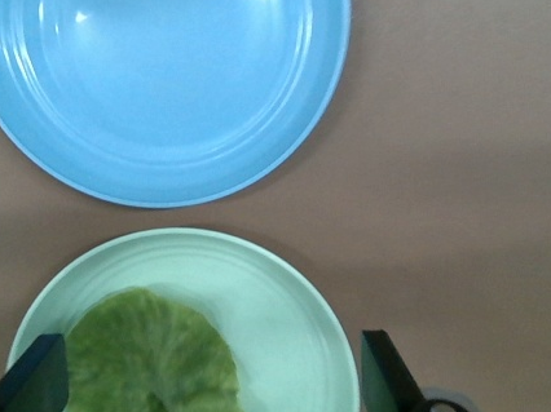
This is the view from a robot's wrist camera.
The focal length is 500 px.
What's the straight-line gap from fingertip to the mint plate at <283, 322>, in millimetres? The fingertips are 136 mm from the mint plate at <283, 322>.
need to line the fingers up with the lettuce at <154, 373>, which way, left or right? Hmm, left.
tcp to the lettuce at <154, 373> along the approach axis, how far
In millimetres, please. It's 115 mm.
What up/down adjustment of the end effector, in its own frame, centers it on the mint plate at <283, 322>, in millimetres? The up/down offset of the mint plate at <283, 322> from the tool axis, in the gripper frame, is 51 mm down.
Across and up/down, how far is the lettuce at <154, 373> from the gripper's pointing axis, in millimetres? The in-plane displacement from the gripper axis to the lettuce at <154, 373> amounts to 42 mm left and 80 mm down.
